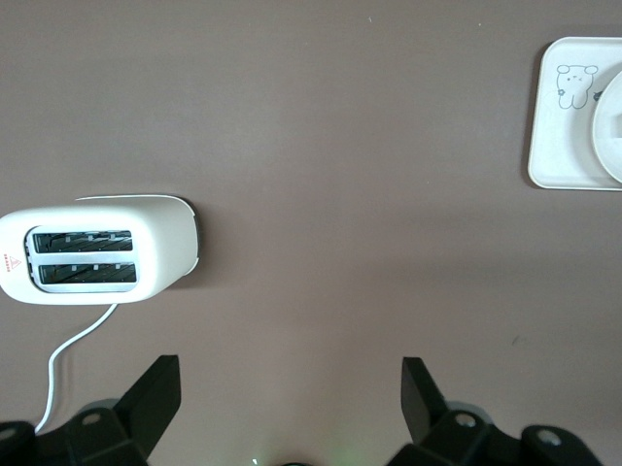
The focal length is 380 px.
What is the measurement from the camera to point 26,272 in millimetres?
486

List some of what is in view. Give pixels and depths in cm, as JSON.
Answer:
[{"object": "toaster", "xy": [98, 250], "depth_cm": 50.0}]

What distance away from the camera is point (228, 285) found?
2.109 feet

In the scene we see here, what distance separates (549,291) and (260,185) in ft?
1.679

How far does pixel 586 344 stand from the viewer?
2.102ft

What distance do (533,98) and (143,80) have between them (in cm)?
60.6

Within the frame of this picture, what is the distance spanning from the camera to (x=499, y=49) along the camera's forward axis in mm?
563

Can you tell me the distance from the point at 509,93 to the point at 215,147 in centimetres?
46.6

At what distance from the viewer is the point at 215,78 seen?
58.4 centimetres

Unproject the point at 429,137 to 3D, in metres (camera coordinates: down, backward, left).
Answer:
(-0.157, -0.589, -0.180)

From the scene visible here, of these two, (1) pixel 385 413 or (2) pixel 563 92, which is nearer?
(2) pixel 563 92

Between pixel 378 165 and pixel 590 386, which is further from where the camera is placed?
pixel 590 386

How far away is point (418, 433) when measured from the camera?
4.98 inches

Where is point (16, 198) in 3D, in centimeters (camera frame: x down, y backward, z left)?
(-6.5, -62.7, 50.1)

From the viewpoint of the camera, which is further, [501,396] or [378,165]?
[501,396]

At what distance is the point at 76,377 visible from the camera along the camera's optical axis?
683 millimetres

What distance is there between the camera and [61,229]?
1.569 feet

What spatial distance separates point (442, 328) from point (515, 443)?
576 mm
